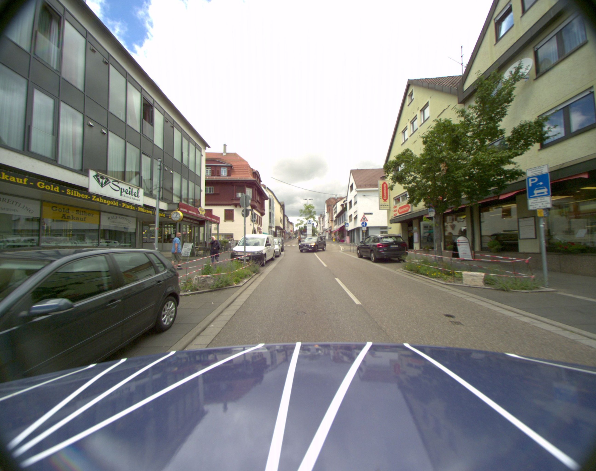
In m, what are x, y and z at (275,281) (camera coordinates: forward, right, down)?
(8.03, -0.90, 1.67)

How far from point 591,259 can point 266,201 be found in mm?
42548

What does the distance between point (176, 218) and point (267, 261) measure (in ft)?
21.7

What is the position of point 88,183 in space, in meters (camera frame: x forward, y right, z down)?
(9.23, -9.31, -2.37)

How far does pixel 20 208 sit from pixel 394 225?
21.7 meters

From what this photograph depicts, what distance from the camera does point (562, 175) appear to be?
6363mm

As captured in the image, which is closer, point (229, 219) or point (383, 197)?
point (383, 197)

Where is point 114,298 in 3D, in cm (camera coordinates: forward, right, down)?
(258, -228, 75)

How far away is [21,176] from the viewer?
723cm

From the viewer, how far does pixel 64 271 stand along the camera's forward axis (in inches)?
85.5

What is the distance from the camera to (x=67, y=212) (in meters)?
8.95

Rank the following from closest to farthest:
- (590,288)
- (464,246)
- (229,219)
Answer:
(590,288)
(464,246)
(229,219)

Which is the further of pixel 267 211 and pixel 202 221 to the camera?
pixel 267 211

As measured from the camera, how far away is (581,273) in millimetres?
6722

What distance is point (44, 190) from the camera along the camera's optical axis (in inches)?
274

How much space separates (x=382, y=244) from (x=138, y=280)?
11106 millimetres

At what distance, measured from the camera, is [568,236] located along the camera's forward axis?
7.75 m

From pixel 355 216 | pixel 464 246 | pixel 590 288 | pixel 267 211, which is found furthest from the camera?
pixel 267 211

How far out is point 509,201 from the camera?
8.01m

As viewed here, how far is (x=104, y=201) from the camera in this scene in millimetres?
9094

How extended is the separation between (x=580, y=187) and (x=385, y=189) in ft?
48.7

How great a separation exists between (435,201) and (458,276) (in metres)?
2.99
